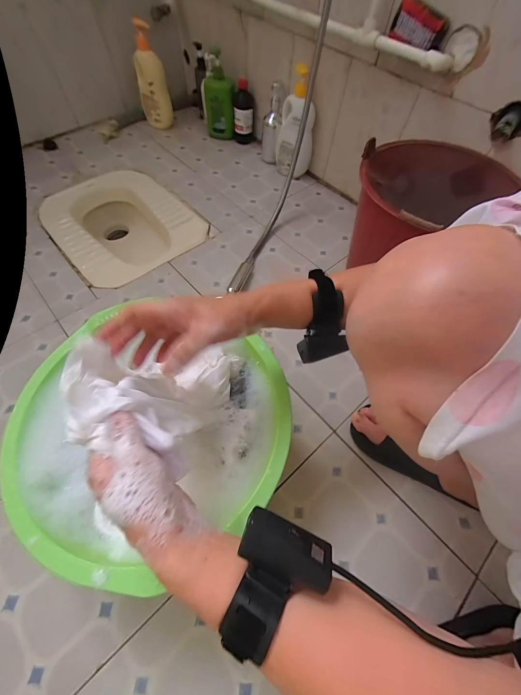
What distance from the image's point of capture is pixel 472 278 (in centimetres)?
15.9

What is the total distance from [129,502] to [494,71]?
0.93m

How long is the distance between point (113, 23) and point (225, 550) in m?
1.59

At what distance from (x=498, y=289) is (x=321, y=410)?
0.45 metres

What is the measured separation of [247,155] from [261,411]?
97.0 cm

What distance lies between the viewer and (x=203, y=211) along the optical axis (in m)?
0.86

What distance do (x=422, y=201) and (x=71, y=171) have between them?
1.10m

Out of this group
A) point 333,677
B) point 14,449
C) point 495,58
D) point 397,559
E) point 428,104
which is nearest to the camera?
point 333,677

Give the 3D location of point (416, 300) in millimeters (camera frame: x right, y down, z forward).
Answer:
(96, -29, 173)

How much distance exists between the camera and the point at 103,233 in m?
1.02

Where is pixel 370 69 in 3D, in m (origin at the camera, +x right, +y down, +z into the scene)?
(0.252, -0.633, 0.640)

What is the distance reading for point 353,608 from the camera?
213 millimetres

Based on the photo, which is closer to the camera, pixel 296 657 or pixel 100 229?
pixel 296 657

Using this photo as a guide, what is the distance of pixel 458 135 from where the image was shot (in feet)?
2.05

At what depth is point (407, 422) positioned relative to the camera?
226mm

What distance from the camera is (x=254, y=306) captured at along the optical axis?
310mm

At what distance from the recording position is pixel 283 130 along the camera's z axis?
0.83m

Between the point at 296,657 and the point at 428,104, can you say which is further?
the point at 428,104

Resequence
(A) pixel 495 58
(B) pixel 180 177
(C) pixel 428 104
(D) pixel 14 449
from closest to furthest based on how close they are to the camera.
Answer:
(D) pixel 14 449
(A) pixel 495 58
(C) pixel 428 104
(B) pixel 180 177

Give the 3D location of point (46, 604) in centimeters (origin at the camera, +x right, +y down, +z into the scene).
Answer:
(-31.5, 37.8, 41.2)

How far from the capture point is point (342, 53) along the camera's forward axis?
69.0cm

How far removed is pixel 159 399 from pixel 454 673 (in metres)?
0.32

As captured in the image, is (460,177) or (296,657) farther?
(460,177)
